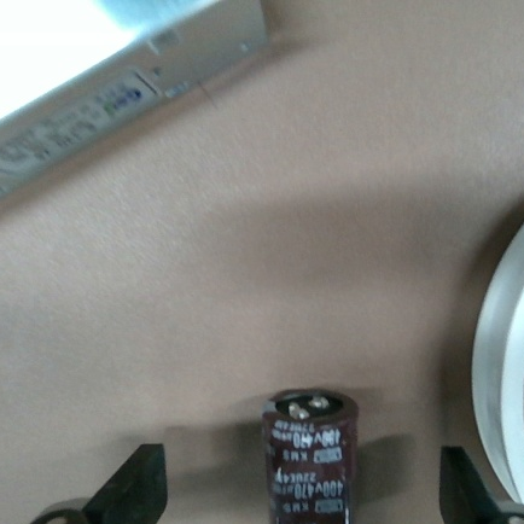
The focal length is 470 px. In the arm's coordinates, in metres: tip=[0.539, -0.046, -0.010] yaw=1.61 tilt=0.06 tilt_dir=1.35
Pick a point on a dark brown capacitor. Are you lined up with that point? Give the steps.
Dark brown capacitor: pixel (310, 483)
Spot straight below the gripper: (302, 471)
Error right in the picture ≈ 0.003 m
Error up in the picture ≈ 0.014 m (measured parallel to the ground, though from here the point appears below the landing spot)
Picture right, in the arm's axes = (cos(yaw), sin(yaw)) = (cos(1.61), sin(1.61)) = (-0.039, 0.999)
Picture up, in the arm's axes = (-sin(yaw), cos(yaw)) = (-0.999, -0.039)
Move = error right · picture right + error up · picture up = 0.003 · (-0.039, 0.999) + 0.014 · (-0.999, -0.039) = (-0.014, 0.002) m
Goal = tip + move = (0.539, -0.046) + (-0.014, 0.002) = (0.525, -0.044) m
Distance to move = √((-0.014)² + 0.002²) = 0.014 m
Lined up (within 0.02 m)? 0.014 < 0.02, so yes
